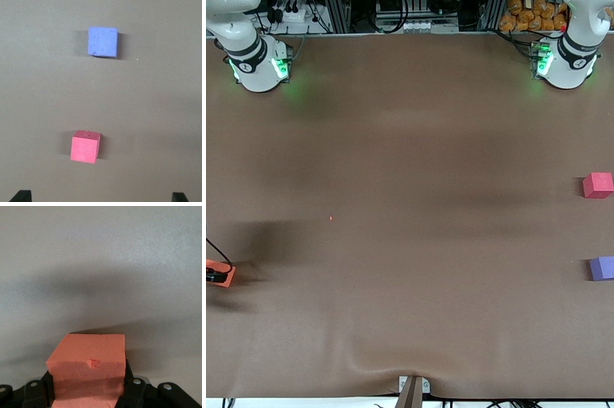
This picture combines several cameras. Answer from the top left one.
Query: How far away from the viewer does the pinkish-red cube at <84, 146> sit?
Result: 55.9 centimetres
Query: how wide the pinkish-red cube at <84, 146> is?
Result: 6.6 centimetres
